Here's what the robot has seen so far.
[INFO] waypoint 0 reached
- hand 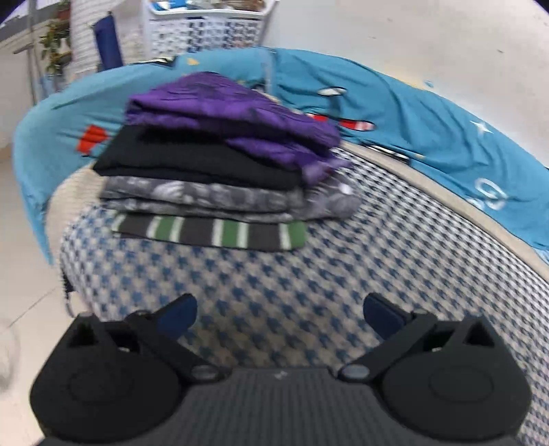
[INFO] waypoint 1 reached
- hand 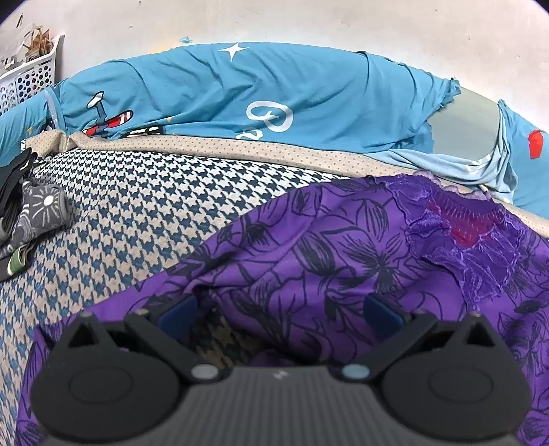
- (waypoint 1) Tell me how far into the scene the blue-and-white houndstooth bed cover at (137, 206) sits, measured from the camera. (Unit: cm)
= 28.8
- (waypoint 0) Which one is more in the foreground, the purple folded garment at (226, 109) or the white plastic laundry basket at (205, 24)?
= purple folded garment
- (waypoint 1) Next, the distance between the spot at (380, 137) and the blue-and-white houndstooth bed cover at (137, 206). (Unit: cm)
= 34.7
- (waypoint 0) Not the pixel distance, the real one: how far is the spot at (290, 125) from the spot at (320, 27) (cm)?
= 52.1
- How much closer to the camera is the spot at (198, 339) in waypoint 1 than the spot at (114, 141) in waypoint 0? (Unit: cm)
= 6.7
